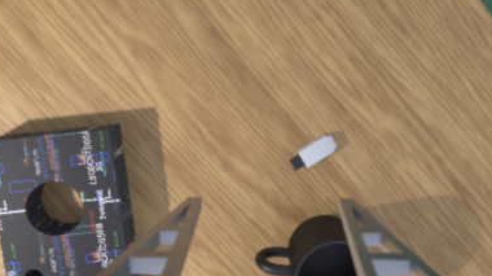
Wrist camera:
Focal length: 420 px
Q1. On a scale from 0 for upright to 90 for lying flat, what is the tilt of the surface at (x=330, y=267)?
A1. 90 degrees

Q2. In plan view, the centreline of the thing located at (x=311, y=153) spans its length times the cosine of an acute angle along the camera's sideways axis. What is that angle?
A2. 32 degrees

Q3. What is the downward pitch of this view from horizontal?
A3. 80 degrees

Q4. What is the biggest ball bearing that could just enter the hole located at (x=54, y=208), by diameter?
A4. 5 centimeters

